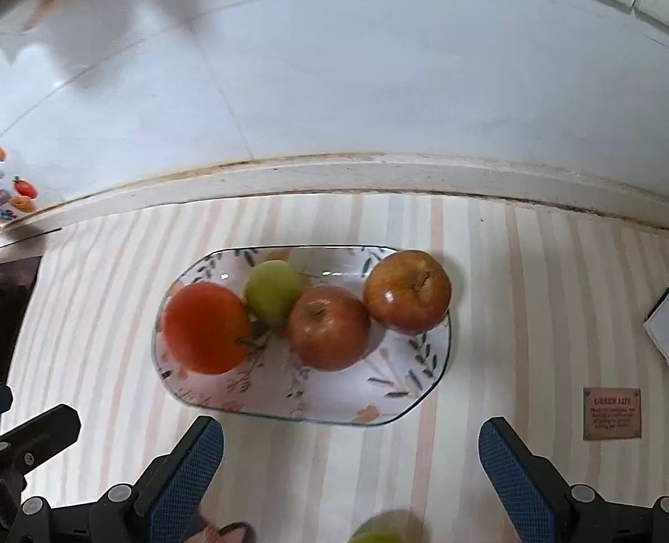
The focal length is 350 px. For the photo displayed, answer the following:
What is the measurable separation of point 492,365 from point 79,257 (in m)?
0.575

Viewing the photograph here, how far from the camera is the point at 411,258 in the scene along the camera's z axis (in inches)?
10.08

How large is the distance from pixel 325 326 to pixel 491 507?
7.86 inches

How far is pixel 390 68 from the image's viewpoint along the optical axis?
0.260m

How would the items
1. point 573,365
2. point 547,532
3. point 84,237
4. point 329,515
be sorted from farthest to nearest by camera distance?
point 84,237 → point 573,365 → point 329,515 → point 547,532

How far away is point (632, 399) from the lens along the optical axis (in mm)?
223

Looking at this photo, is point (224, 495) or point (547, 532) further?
point (224, 495)

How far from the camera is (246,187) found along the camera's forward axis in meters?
0.405

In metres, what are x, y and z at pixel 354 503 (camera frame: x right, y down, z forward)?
(0.015, 0.184, 0.233)

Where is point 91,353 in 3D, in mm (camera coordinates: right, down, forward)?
(-308, 89, 353)

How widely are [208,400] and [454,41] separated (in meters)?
0.362

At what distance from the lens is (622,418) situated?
21.7cm

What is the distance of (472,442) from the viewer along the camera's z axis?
0.790 ft

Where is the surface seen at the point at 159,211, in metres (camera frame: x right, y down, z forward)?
(-0.243, -0.091, 0.442)

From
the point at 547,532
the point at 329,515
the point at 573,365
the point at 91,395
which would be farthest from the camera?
the point at 91,395

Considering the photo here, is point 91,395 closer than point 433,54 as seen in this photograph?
No

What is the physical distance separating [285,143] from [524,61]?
25.0 cm

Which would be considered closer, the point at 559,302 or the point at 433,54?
the point at 433,54

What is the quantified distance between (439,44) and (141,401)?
43.4cm

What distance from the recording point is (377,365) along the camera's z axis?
0.280m

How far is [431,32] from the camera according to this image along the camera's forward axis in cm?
22.1

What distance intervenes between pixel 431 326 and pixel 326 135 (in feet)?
0.715

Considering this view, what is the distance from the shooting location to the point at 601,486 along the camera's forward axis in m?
0.192
